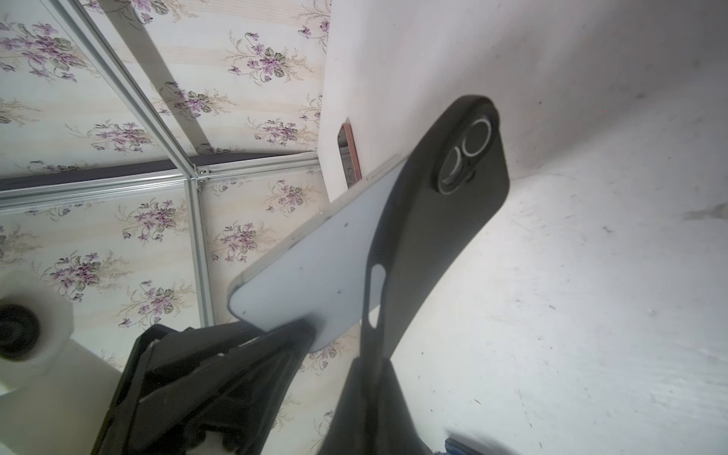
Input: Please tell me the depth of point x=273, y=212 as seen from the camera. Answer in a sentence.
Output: In this image, the depth of point x=273, y=212 is roughly 82.8 cm.
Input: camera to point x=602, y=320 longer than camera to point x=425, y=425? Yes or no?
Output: no
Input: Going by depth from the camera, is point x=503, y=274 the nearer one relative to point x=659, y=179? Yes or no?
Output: no
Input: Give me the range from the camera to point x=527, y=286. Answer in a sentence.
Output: In camera coordinates, point x=527, y=286 has a depth of 17.8 cm.
